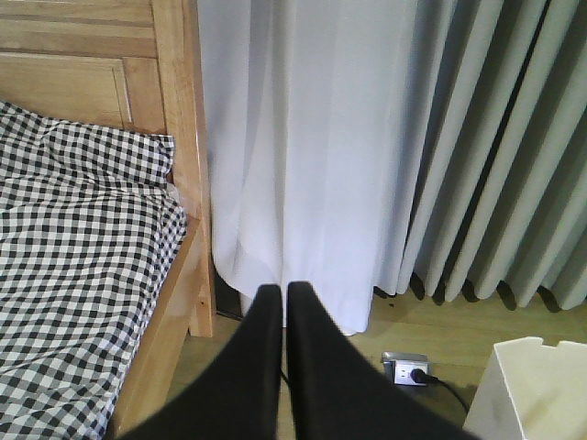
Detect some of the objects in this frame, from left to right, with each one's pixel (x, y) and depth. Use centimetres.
black white checkered bedding: [92, 231]; 74.6 cm
wooden bed frame: [127, 64]; 84.1 cm
white sheer curtain: [357, 146]; 99.1 cm

